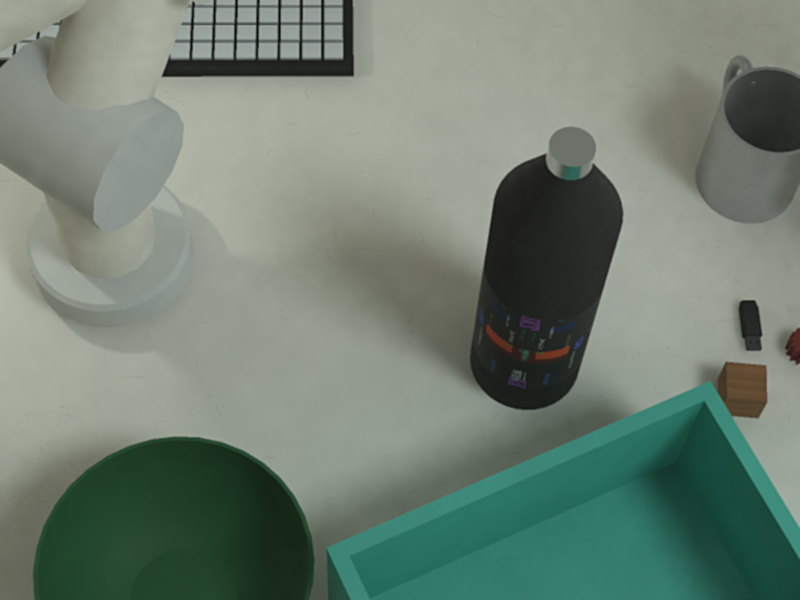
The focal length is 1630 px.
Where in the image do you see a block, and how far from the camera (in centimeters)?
[743, 388], 125.9 centimeters

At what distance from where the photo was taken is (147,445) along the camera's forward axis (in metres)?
1.173

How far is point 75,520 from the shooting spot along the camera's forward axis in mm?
1174

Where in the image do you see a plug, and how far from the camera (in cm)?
[750, 324], 131.1 cm

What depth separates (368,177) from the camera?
4.515ft

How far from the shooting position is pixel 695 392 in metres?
1.159

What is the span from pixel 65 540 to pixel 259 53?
47.2 centimetres

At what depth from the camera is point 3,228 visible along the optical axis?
1.343m

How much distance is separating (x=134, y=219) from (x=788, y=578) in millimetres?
546

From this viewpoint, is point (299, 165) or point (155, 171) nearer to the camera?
point (155, 171)

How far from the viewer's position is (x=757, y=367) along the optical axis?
126.8 cm

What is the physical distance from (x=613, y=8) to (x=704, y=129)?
0.147 metres

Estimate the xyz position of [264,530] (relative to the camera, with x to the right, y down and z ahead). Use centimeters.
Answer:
(-10.0, 17.0, 120.0)

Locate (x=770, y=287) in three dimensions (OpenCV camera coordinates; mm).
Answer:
(305, -10, 1338)

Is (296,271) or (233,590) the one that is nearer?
(233,590)

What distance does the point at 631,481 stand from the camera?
49.24 inches

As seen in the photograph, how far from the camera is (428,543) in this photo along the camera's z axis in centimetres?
115.2

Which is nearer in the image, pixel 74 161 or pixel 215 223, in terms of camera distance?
pixel 74 161

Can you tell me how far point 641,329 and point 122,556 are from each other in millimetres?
448
